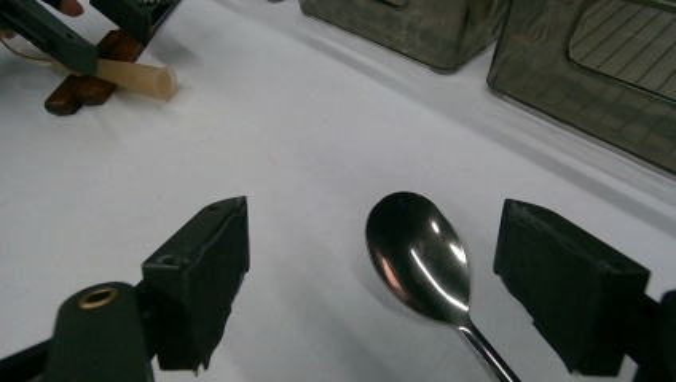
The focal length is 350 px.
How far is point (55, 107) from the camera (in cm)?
22.2
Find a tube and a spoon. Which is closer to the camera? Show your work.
Tube: pixel (139, 77), depth: about 21.8 cm
Spoon: pixel (418, 255), depth: about 12.7 cm
Compare the depths: 12.7 < 21.8
Closer: spoon
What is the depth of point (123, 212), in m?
0.171
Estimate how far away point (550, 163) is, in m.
0.159
